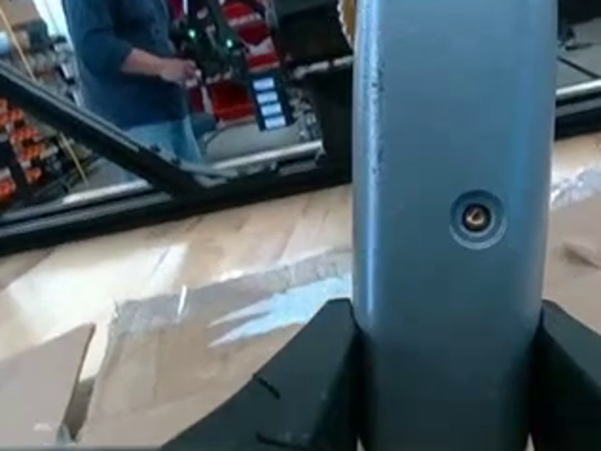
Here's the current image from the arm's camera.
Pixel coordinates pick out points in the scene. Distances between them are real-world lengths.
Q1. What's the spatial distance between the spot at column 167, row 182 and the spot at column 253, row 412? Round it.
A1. Roughly 48 centimeters.

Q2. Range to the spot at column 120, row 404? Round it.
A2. Estimated at 28 centimeters.

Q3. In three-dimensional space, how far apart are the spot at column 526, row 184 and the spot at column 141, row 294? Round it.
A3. Just about 34 centimeters.

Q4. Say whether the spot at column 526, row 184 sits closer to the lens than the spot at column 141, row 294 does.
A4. yes

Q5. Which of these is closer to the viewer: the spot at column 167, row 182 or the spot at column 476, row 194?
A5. That's the spot at column 476, row 194.

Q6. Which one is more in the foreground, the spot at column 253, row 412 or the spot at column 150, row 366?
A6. The spot at column 253, row 412 is the nearer one.

